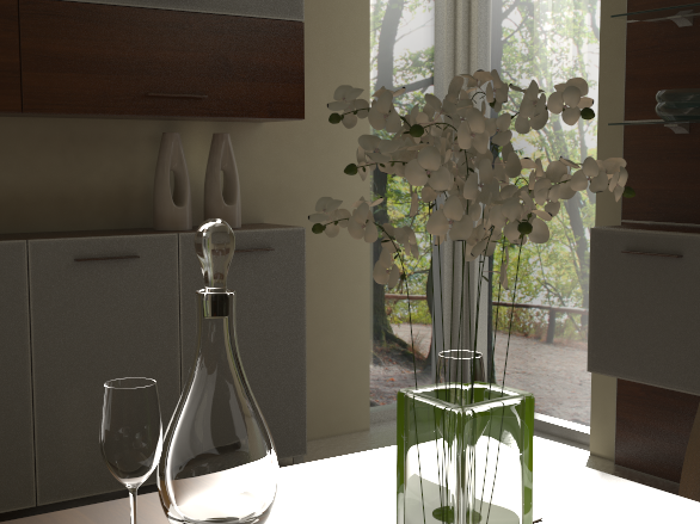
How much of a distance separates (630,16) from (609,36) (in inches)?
17.2

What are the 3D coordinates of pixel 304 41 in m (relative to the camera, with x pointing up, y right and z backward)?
(0.90, -0.19, -4.31)

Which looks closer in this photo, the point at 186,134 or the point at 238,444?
the point at 238,444

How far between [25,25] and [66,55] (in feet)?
0.55

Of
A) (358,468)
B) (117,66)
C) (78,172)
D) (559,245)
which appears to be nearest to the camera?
(358,468)

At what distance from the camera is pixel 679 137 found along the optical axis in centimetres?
413

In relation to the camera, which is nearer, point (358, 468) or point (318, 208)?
point (318, 208)

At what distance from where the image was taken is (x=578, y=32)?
15.6 ft

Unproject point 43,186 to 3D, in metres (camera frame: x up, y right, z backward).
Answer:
(0.29, -1.18, -4.10)

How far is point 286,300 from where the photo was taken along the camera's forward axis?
4.36m

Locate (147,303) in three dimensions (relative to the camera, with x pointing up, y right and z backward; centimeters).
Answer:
(-16, -77, -401)

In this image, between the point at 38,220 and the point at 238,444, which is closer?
the point at 238,444

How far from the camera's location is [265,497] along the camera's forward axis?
4.35 feet

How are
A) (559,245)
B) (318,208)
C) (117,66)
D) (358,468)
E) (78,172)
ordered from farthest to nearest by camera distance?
(559,245), (78,172), (117,66), (358,468), (318,208)

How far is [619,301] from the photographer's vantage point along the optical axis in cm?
398

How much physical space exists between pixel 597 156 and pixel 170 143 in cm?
180

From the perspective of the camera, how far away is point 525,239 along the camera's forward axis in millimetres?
1159

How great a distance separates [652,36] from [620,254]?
923mm

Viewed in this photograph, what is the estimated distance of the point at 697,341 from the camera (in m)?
3.70

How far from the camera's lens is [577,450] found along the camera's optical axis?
4720mm

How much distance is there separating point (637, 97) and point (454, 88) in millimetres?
3311

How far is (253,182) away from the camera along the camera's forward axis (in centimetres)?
462

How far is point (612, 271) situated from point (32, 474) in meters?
2.26
